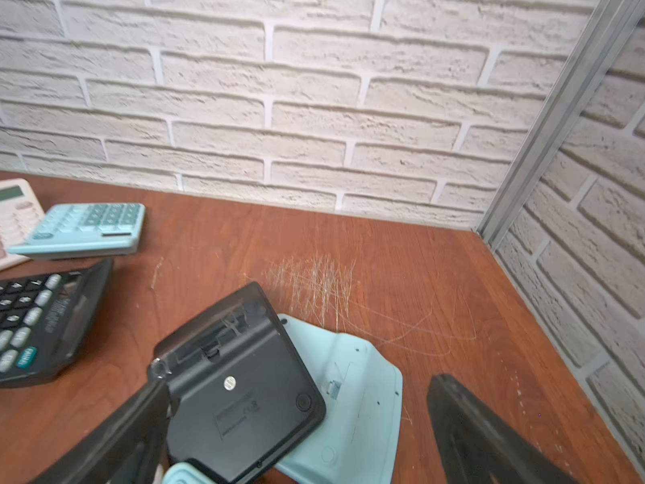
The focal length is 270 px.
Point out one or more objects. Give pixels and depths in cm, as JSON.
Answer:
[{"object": "black calculator", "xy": [238, 389], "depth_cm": 21.4}]

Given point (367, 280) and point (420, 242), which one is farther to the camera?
point (420, 242)

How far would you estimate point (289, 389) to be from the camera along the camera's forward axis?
8.44 inches

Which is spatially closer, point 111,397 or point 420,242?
point 111,397

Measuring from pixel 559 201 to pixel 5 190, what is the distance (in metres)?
0.796

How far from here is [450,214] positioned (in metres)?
0.536

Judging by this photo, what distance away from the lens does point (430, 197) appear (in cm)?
52.1

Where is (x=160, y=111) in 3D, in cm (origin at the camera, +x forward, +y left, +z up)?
(44.1, 27.8, 20.8)

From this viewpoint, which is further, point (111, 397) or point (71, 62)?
point (71, 62)

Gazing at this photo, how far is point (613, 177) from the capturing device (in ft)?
1.119

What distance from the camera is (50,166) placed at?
49.1 centimetres

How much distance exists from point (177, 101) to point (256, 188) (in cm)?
18.9

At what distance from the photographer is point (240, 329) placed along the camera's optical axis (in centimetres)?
23.7

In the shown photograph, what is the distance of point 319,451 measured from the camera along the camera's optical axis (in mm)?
199

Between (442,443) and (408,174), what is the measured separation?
1.526 feet

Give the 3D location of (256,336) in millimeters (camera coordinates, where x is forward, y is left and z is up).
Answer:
(236, 59, -77)

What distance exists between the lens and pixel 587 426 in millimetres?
279

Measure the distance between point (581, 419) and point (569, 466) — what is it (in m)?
0.055
